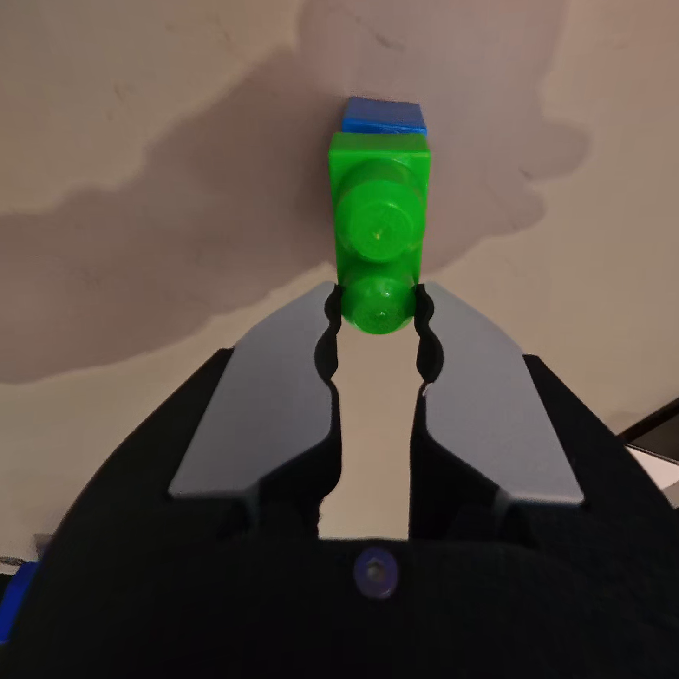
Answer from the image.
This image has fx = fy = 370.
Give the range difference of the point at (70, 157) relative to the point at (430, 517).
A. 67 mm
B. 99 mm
B
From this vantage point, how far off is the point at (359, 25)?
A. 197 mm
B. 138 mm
B
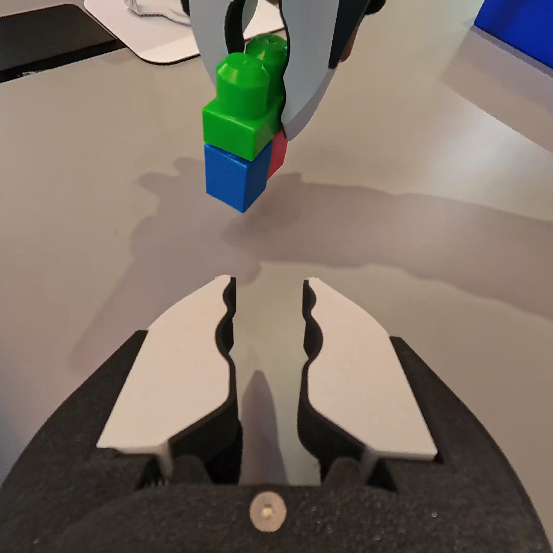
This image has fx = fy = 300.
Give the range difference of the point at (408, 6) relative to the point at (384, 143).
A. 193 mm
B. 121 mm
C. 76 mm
A
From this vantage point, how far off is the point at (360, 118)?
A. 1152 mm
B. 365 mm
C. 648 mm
B
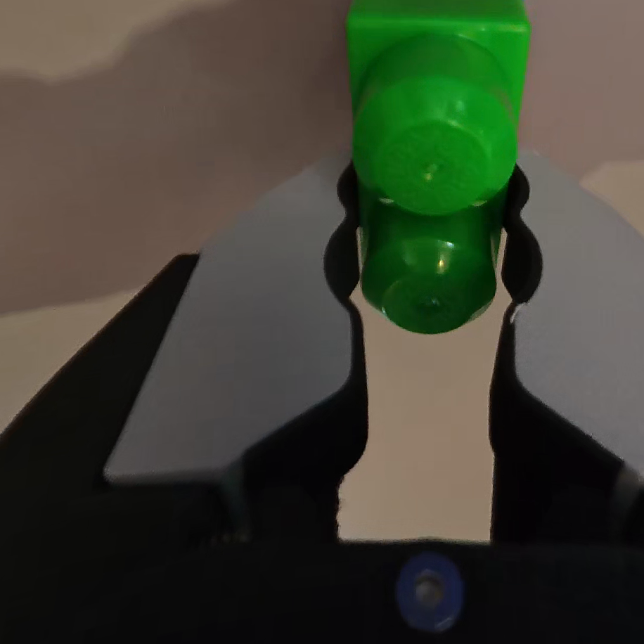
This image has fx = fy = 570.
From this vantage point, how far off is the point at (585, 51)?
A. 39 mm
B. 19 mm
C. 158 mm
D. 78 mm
C
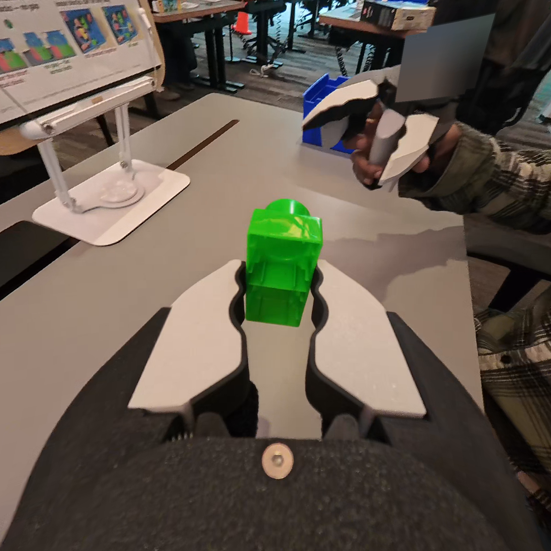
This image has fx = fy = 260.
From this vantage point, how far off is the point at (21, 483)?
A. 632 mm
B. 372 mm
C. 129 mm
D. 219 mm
D
